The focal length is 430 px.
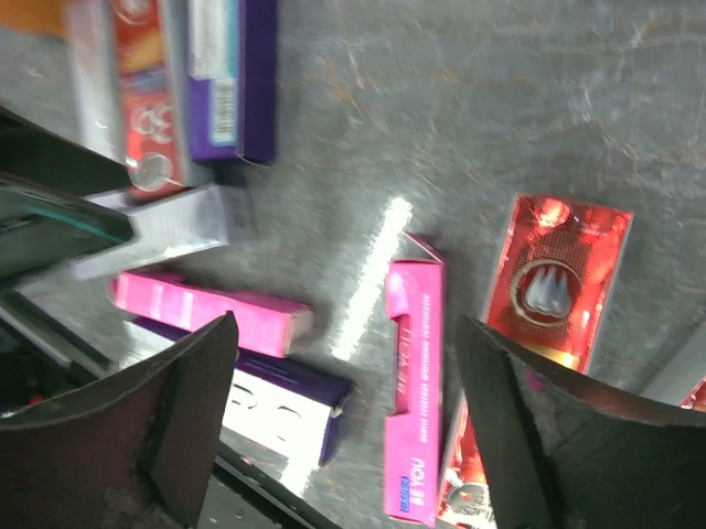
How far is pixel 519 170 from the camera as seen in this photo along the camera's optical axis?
0.856 ft

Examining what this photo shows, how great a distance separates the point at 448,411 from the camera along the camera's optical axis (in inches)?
11.28

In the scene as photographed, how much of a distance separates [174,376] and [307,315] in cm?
21.7

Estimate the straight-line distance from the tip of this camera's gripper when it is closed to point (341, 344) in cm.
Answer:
17.0

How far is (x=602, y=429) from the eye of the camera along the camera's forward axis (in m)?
0.062

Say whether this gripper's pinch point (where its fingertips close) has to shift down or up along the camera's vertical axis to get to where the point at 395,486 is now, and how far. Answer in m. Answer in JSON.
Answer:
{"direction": "down", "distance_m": 0.115}

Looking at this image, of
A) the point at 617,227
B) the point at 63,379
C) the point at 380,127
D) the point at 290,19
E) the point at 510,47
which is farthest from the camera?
the point at 63,379

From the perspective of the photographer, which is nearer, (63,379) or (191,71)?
(191,71)

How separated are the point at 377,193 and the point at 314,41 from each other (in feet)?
0.397

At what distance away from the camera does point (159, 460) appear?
0.283 feet

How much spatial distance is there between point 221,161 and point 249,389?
0.163 meters

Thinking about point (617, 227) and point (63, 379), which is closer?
point (617, 227)

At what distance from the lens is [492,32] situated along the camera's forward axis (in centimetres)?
26.2

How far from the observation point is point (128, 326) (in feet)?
1.123

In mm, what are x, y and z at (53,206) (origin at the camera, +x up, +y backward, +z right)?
(24, -176, -122)

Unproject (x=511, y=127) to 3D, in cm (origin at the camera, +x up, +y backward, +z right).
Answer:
(8.4, -26.1, 9.8)

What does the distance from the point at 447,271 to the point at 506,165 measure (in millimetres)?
75

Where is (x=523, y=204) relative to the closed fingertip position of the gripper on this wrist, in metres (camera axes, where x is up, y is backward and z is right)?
(0.052, -0.074, 0.091)

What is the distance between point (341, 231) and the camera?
31.0 centimetres

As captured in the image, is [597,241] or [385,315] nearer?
[597,241]

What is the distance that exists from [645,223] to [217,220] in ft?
0.876

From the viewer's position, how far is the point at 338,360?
31.7 centimetres

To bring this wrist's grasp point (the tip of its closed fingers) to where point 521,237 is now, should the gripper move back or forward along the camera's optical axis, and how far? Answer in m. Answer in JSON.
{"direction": "forward", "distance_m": 0.077}

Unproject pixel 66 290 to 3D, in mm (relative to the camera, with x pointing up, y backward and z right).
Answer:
(-25, -434, -289)

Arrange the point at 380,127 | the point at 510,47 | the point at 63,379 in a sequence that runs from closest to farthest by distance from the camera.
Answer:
1. the point at 510,47
2. the point at 380,127
3. the point at 63,379

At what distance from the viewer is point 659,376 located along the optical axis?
9.35 inches

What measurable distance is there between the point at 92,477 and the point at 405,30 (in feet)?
0.975
